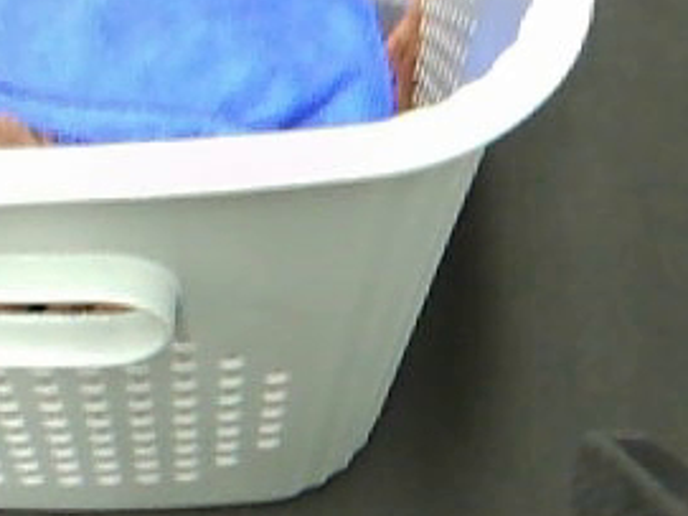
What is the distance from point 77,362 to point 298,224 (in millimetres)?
60

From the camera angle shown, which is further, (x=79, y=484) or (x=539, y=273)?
(x=539, y=273)

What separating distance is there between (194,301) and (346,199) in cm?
4.5

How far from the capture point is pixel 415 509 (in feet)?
1.22

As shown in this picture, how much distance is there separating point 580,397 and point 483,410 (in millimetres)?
30

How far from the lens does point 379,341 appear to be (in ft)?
0.95

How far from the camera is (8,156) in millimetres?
191

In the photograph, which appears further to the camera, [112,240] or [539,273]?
[539,273]

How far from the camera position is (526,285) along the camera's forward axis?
0.41m

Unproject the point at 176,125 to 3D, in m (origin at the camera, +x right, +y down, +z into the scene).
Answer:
(-0.048, -0.038, 0.353)

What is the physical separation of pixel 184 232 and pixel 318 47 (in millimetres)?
177

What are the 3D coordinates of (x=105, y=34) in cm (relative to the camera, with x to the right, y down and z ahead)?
(-7.3, -6.8, 37.5)

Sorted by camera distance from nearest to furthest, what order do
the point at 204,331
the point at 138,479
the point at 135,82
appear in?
1. the point at 204,331
2. the point at 138,479
3. the point at 135,82

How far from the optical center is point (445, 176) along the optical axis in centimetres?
22.3

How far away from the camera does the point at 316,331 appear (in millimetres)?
264

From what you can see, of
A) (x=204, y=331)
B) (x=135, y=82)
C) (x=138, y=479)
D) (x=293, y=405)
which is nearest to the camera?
(x=204, y=331)

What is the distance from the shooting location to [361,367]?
0.972 ft

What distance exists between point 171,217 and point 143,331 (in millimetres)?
43

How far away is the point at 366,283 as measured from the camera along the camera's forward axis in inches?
9.82

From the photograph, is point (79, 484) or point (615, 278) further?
point (615, 278)

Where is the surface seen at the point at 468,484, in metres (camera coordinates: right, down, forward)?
(0.036, 0.066, 0.378)

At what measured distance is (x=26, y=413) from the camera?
0.29m

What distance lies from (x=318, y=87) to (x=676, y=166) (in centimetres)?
14.4
